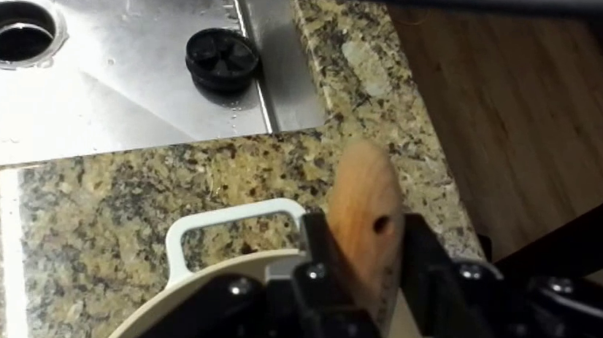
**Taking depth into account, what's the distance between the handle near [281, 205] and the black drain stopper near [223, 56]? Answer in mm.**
363

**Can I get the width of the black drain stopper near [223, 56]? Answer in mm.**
85

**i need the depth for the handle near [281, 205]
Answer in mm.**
307

